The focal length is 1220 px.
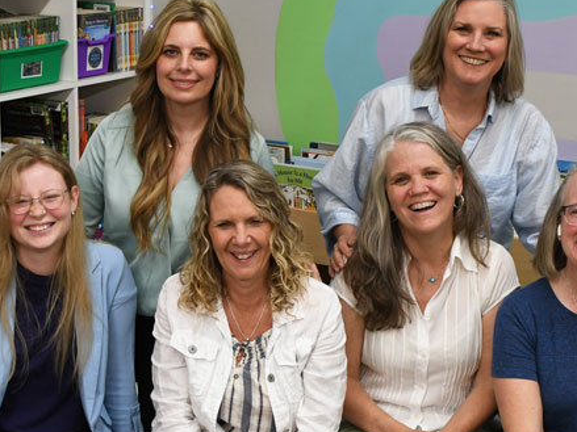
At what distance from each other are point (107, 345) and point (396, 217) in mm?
693

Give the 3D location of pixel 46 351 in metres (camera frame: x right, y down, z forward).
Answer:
(-0.52, 0.29, 2.63)

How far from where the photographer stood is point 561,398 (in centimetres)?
246

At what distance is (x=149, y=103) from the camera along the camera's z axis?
2863 millimetres

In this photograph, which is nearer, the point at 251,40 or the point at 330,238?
the point at 330,238

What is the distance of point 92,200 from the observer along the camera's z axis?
2943mm

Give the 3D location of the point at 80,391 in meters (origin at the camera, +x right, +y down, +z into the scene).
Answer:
(-0.45, 0.38, 2.64)

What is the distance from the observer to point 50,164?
2639mm

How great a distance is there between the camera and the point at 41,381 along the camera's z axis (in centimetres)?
265

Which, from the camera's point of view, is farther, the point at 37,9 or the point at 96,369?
the point at 37,9

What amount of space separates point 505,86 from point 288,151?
149 cm

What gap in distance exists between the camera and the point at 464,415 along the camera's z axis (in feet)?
8.55

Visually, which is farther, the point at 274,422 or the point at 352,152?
the point at 352,152

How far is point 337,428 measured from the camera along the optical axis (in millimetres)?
2496

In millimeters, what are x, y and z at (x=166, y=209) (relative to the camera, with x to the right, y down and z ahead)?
(-280, -15, 2801)

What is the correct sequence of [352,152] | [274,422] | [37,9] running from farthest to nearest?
[37,9]
[352,152]
[274,422]

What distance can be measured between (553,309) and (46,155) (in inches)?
44.3

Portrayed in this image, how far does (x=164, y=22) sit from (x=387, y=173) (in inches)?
24.8

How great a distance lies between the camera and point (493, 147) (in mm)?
2898

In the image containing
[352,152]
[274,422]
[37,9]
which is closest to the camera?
[274,422]

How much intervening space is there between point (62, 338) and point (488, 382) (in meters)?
0.92

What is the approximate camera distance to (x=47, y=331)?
2.64 m

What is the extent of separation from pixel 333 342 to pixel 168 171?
24.2 inches
